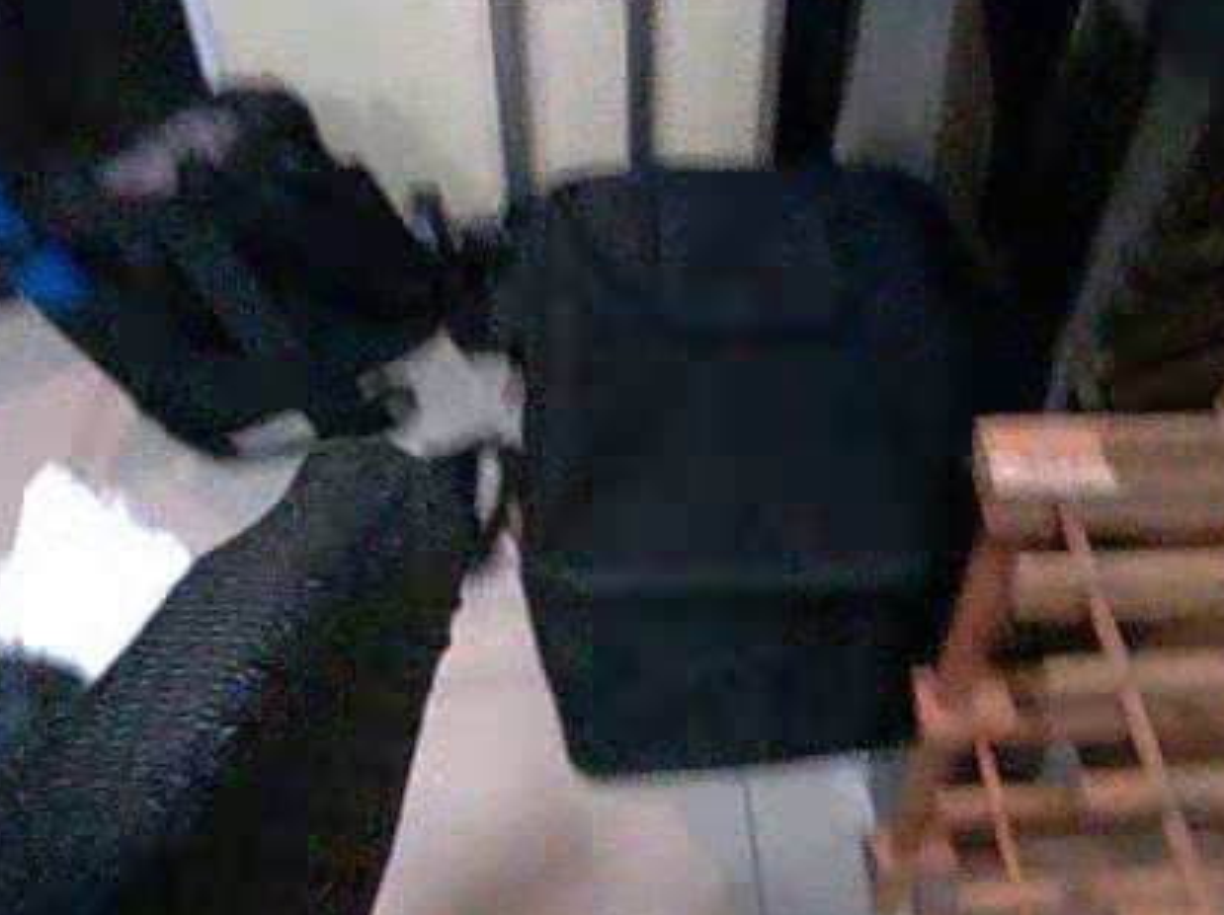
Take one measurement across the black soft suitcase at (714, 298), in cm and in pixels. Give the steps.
Actual size ≈ 34.3 cm
Endpoints: (504, 312), (978, 281)
Size in the image = sqrt((978 - 504)^2 + (312 - 281)^2) = 475 px
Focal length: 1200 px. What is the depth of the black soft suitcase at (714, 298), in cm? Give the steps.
Distance = focal length * actual size / size in the image = 1200 * 34.3 / 475 = 86.7 cm
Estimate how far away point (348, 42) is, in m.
1.029
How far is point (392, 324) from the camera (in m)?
1.005
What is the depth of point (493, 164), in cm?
112.1
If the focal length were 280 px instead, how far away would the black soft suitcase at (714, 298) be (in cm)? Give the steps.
Distance = focal length * actual size / size in the image = 280 * 34.3 / 475 = 20.2 cm
